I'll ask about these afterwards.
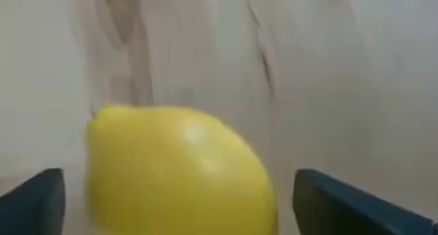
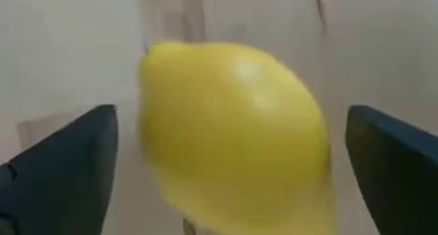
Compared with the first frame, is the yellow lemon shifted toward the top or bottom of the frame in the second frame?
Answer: Top
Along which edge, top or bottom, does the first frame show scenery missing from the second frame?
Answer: Top
